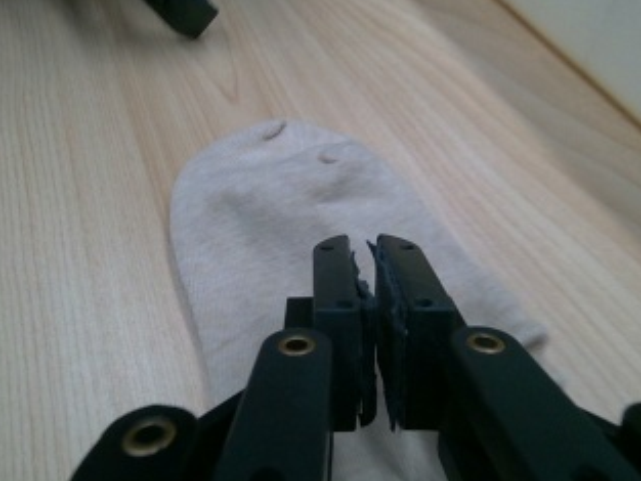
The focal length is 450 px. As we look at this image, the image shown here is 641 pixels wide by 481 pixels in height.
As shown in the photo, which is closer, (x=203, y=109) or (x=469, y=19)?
(x=203, y=109)

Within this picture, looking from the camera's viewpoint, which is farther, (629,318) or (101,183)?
(101,183)

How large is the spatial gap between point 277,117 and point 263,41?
0.054 meters

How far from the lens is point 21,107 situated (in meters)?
0.187

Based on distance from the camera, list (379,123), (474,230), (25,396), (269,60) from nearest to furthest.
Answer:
(25,396)
(474,230)
(379,123)
(269,60)

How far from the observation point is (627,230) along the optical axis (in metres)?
0.150

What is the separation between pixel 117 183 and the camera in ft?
0.535

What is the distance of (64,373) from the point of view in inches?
4.92

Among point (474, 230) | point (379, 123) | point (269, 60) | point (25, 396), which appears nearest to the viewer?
point (25, 396)

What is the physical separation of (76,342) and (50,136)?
0.304ft

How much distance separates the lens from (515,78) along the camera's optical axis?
0.194 m

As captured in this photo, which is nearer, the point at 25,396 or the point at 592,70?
the point at 25,396

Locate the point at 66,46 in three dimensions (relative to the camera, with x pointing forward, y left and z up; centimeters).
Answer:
(21.1, 12.0, 9.2)

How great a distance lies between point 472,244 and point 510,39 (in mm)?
123

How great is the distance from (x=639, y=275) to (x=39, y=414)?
0.182 m

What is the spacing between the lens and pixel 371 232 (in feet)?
0.462

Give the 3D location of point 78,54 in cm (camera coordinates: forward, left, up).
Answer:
(20.7, 11.2, 8.7)

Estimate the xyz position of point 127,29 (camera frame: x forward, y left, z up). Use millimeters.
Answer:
(217, 94, 103)

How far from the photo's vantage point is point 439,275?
13.7 cm

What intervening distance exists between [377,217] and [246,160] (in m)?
0.053

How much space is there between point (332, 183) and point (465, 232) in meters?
0.048

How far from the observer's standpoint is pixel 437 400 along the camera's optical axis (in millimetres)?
70

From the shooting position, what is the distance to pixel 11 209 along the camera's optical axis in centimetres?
15.7
